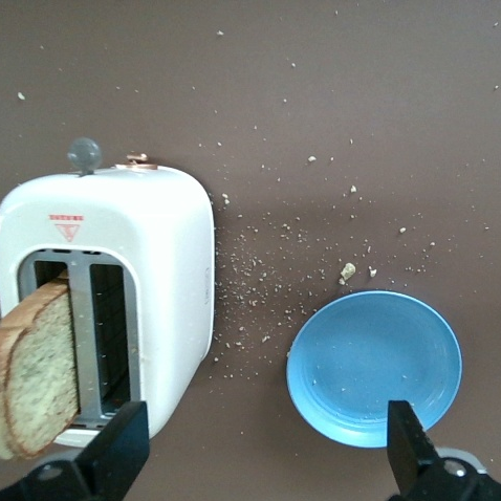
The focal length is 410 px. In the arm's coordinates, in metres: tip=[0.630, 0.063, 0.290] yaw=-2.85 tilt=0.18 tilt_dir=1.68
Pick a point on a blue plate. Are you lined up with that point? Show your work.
Blue plate: at (373, 348)
Going straight down, the gripper lands at: (293, 242)
Error right in the picture ≈ 0.091 m
Error up in the picture ≈ -0.125 m
Picture right, in the arm's axes = (cos(yaw), sin(yaw)) = (cos(-2.85), sin(-2.85)) = (-0.958, -0.287)
Picture up, in the arm's axes = (-sin(yaw), cos(yaw)) = (0.287, -0.958)
Move = error right × picture right + error up × picture up = 0.091 × (-0.958, -0.287) + (-0.125) × (0.287, -0.958) = (-0.123, 0.094) m
Goal = tip + move = (0.630, 0.063) + (-0.123, 0.094) = (0.507, 0.157) m
Distance to move = √((-0.123)² + 0.094²) = 0.155 m
Lined up (within 0.02 m)? 0.155 ≥ 0.02, so no
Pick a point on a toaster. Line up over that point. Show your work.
Toaster: at (129, 225)
Going straight down, the gripper lands at: (293, 242)
Error right in the picture ≈ -0.108 m
Error up in the picture ≈ 0.051 m
Picture right, in the arm's axes = (cos(yaw), sin(yaw)) = (cos(-2.85), sin(-2.85)) = (-0.958, -0.287)
Picture up, in the arm's axes = (-sin(yaw), cos(yaw)) = (0.287, -0.958)
Move = error right × picture right + error up × picture up = -0.108 × (-0.958, -0.287) + 0.051 × (0.287, -0.958) = (0.118, -0.018) m
Goal = tip + move = (0.630, 0.063) + (0.118, -0.018) = (0.748, 0.045) m
Distance to move = √(0.118² + (-0.018)²) = 0.119 m
Already lined up (within 0.02 m)? 0.119 ≥ 0.02, so no
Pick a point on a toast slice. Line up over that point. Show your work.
Toast slice: at (26, 403)
Going straight down, the gripper lands at: (293, 242)
Error right in the picture ≈ -0.169 m
Error up in the picture ≈ -0.056 m
Picture right, in the arm's axes = (cos(yaw), sin(yaw)) = (cos(-2.85), sin(-2.85)) = (-0.958, -0.287)
Picture up, in the arm's axes = (-sin(yaw), cos(yaw)) = (0.287, -0.958)
Move = error right × picture right + error up × picture up = -0.169 × (-0.958, -0.287) + (-0.056) × (0.287, -0.958) = (0.146, 0.102) m
Goal = tip + move = (0.630, 0.063) + (0.146, 0.102) = (0.776, 0.165) m
Distance to move = √(0.146² + 0.102²) = 0.178 m
Already lined up (within 0.02 m)? 0.178 ≥ 0.02, so no
